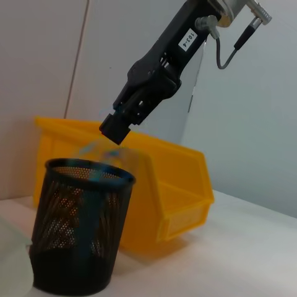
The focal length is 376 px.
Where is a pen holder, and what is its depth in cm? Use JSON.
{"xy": [81, 235], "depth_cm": 32.7}
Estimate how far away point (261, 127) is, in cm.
90.3
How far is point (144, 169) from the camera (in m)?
0.42
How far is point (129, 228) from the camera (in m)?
0.43
